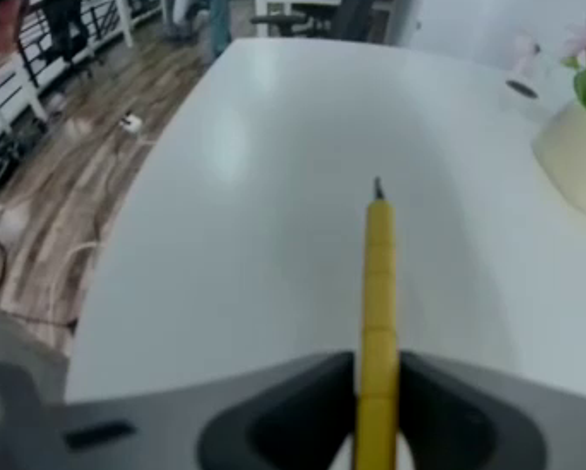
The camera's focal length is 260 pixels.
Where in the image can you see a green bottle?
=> not in this picture
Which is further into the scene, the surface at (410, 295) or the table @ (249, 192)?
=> the table @ (249, 192)
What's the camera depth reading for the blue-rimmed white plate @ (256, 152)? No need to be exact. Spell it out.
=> not in frame
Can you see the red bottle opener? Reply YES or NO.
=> NO
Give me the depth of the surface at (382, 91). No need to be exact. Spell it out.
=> twenty-seven centimetres
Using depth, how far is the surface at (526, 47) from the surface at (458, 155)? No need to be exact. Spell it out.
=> fourteen centimetres
